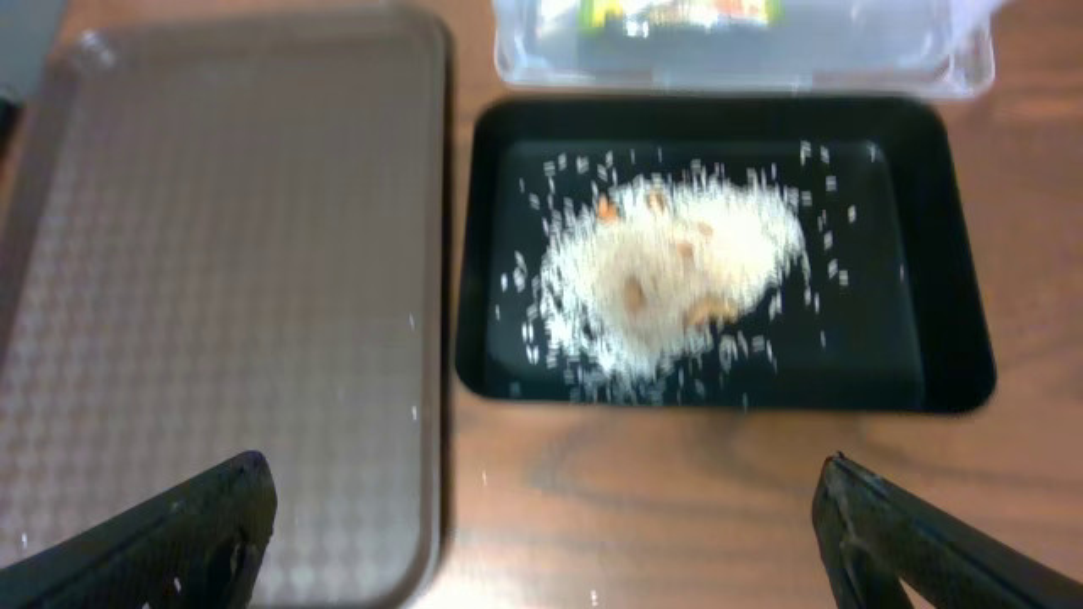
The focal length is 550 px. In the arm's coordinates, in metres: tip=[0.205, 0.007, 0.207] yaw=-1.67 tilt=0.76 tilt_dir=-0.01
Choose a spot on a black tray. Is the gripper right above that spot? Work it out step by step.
Black tray: at (889, 352)
Spot straight below the gripper: (570, 492)
Error right in the image: about 0.183 m
Error up in the image: about 0.077 m
Image right, in the arm's axes = (cos(yaw), sin(yaw)) = (cos(-1.67), sin(-1.67)) = (-0.099, -0.995)
Image up, in the arm's axes = (-sin(yaw), cos(yaw)) = (0.995, -0.099)
Move = error right * image right + error up * image up = 0.183 * (-0.099, -0.995) + 0.077 * (0.995, -0.099) = (0.058, -0.190) m
Goal = tip + move = (0.205, 0.007) + (0.058, -0.190) = (0.263, -0.183) m
Distance to move = sqrt(0.058^2 + (-0.190)^2) = 0.199 m
Lined up (within 0.02 m)? 0.199 >= 0.02, so no
